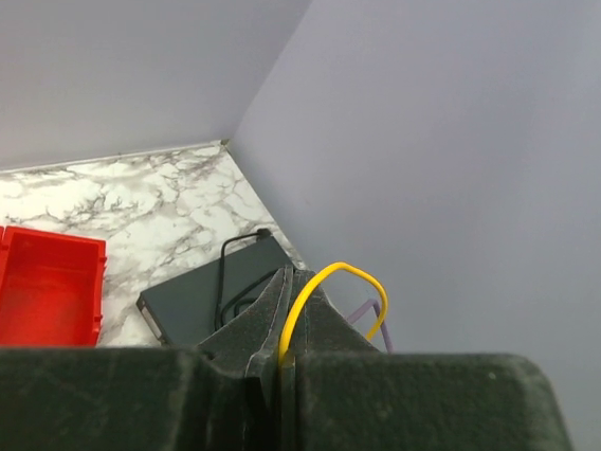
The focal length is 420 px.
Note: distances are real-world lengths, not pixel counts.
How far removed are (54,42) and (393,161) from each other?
0.543 meters

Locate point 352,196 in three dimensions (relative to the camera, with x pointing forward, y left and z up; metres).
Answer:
(0.825, -0.105, 0.058)

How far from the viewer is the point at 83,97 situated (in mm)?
652

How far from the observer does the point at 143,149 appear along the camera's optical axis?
33.20 inches

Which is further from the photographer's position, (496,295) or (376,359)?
(496,295)

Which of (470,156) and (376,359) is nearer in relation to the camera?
(376,359)

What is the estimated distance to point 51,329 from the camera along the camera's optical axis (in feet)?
1.871

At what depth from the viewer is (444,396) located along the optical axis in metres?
0.032

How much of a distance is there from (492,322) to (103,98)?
2.461ft

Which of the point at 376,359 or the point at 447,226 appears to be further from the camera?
the point at 447,226

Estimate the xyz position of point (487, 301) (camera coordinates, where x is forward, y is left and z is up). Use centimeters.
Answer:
(69.8, -32.1, -13.0)

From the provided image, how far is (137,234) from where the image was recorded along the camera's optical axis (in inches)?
28.67

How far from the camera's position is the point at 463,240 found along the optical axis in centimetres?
69.8

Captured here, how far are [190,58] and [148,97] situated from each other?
0.102 m

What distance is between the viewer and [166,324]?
0.617m

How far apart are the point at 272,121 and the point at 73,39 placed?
425 mm

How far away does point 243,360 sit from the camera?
71 millimetres

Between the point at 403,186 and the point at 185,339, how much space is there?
1.473 feet

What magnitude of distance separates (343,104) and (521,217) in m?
0.373

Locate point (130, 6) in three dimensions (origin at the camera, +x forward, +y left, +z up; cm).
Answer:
(57.1, 23.2, 29.9)

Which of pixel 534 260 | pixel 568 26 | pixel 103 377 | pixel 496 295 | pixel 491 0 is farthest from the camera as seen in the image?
pixel 496 295

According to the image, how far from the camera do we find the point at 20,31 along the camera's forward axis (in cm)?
51.7

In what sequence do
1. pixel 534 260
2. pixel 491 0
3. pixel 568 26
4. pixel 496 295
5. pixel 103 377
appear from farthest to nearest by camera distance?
pixel 496 295, pixel 534 260, pixel 491 0, pixel 568 26, pixel 103 377
